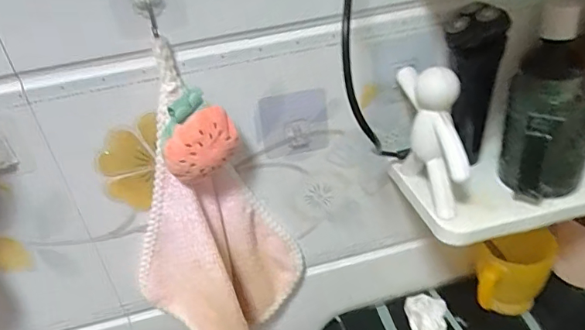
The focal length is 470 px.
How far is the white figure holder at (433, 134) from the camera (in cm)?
41.9
